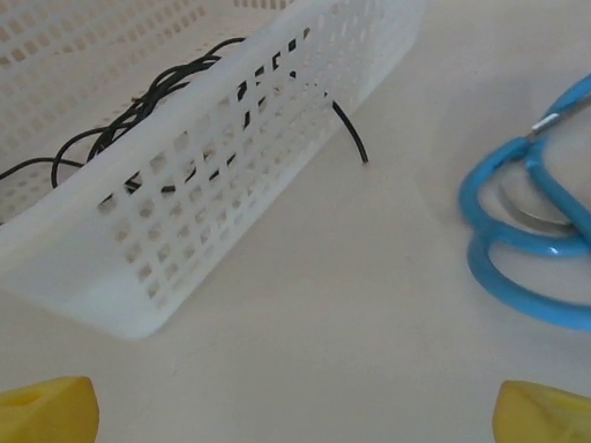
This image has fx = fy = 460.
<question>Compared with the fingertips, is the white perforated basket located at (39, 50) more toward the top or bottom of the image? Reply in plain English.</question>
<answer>The white perforated basket located at (39, 50) is nearer the top of the image than the fingertips.</answer>
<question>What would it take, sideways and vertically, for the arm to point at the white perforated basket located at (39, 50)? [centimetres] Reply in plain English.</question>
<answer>I'd say 18.1 cm left and 4.9 cm up.</answer>
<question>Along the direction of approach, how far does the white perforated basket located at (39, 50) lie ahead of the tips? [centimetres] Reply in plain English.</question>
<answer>27.3 cm or so.</answer>
